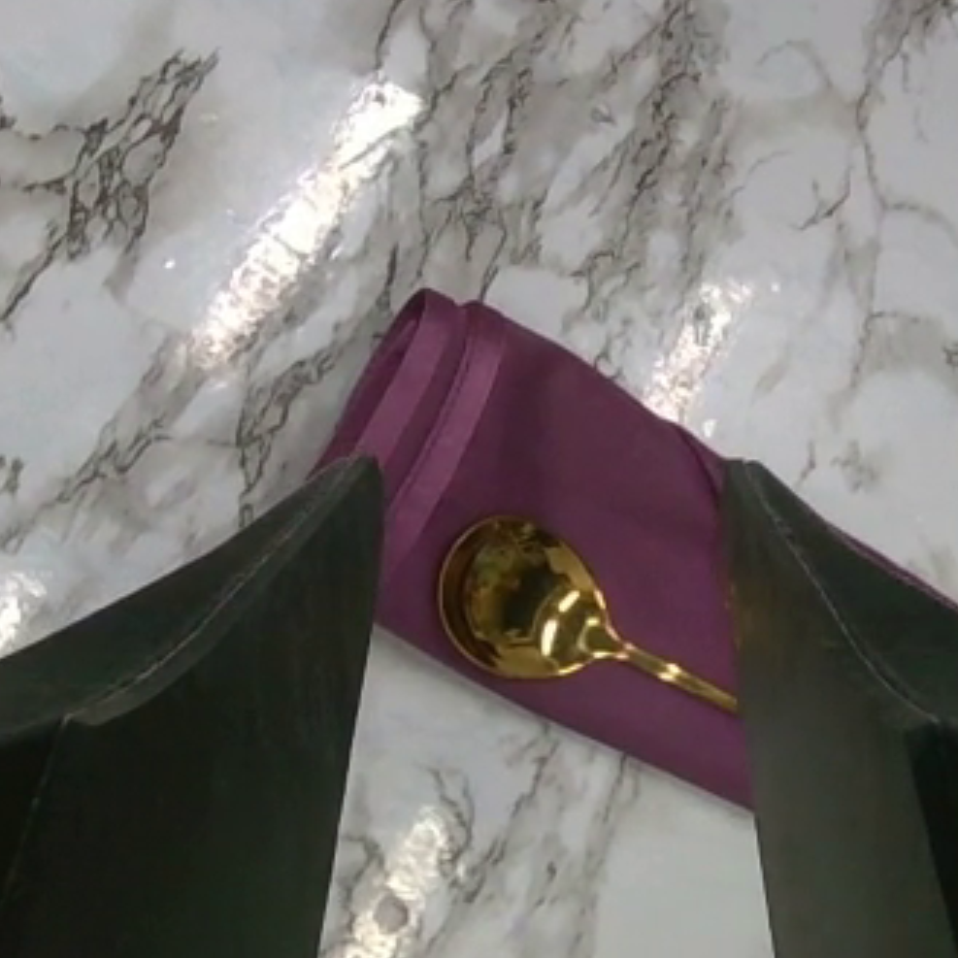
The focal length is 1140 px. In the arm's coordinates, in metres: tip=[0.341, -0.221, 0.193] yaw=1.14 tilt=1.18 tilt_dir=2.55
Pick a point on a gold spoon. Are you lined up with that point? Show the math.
Gold spoon: pixel (519, 604)
Spot straight below the gripper: (340, 577)
Error right in the image ≈ 0.043 m
Error up in the image ≈ -0.008 m
Image right, in the arm's axes = (cos(yaw), sin(yaw)) = (cos(1.14), sin(1.14)) = (0.418, 0.909)
Image up, in the arm's axes = (-sin(yaw), cos(yaw)) = (-0.909, 0.418)
Move = error right × image right + error up × image up = 0.043 × (0.418, 0.909) + (-0.008) × (-0.909, 0.418) = (0.025, 0.036) m
Target = tip + move = (0.341, -0.221) + (0.025, 0.036) = (0.366, -0.185) m
Distance to move = √(0.025² + 0.036²) = 0.044 m
Lined up (within 0.02 m)? 0.044 ≥ 0.02, so no
